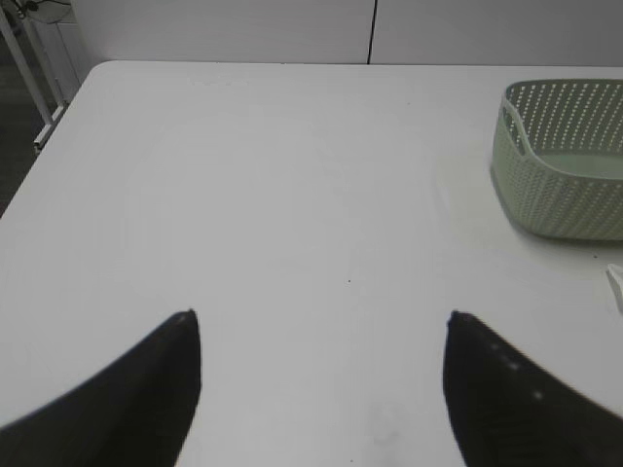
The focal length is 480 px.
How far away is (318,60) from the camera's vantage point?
700mm

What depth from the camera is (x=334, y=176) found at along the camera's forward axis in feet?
1.665

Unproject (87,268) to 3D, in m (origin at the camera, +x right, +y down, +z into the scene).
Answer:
(-0.198, 0.045, 0.426)

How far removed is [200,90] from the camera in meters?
0.624

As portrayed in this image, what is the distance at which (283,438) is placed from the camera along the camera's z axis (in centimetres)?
32.6

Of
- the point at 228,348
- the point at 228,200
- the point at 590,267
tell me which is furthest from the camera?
the point at 228,200

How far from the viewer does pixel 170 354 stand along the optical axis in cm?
9.8

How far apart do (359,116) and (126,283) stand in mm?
331

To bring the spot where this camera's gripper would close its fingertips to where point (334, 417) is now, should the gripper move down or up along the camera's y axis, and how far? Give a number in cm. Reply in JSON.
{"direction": "down", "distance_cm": 10.7}

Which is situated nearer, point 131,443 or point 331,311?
point 131,443

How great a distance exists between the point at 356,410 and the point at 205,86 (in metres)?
0.460

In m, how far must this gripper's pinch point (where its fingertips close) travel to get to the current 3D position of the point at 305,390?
0.246

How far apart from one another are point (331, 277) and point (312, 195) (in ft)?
0.348

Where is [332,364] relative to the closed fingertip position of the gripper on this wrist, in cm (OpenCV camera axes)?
(1.3, 7.8, 24.0)

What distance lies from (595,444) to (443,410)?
0.964 feet

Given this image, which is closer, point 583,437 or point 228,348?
point 583,437

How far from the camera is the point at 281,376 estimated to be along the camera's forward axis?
0.355 m

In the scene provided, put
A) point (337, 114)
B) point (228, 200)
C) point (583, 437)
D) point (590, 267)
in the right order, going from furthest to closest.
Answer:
1. point (337, 114)
2. point (228, 200)
3. point (590, 267)
4. point (583, 437)

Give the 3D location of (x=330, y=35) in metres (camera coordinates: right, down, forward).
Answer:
(0.027, -0.256, 0.675)

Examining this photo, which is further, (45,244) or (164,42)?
(164,42)

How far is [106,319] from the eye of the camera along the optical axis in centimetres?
39.0

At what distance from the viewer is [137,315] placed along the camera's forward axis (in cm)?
39.2

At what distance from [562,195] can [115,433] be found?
1.324 feet

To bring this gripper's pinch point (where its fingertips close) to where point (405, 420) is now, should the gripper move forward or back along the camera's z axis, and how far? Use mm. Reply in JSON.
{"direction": "forward", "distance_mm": 211}

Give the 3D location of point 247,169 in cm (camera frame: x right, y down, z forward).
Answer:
(-6.9, -5.2, 51.7)

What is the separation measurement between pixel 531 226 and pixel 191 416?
39.9cm

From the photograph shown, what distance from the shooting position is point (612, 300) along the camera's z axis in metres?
0.395
